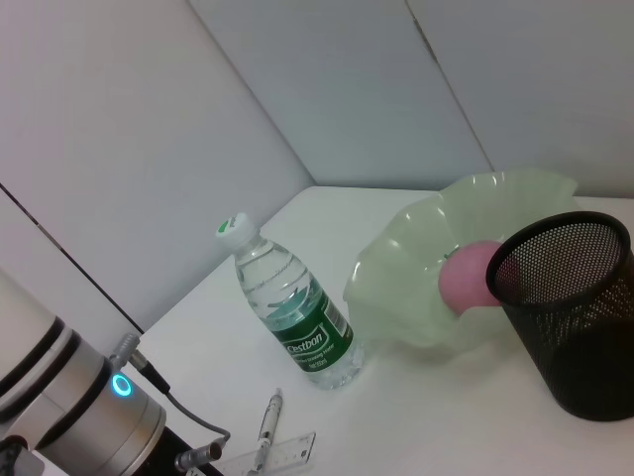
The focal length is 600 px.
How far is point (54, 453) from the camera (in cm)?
35.2
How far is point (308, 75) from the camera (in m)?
0.79
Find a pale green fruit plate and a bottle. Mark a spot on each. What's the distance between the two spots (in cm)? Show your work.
Pale green fruit plate: pixel (390, 295), depth ~ 56.7 cm
Bottle: pixel (284, 295), depth ~ 49.9 cm
Gap across the image ~ 9.6 cm
Depth gap = 56.7 - 49.9 = 6.8 cm
Distance = sqrt(gap across the image**2 + depth gap**2) = sqrt(9.6**2 + 6.8**2) = 11.8 cm
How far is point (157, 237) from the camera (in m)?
0.92
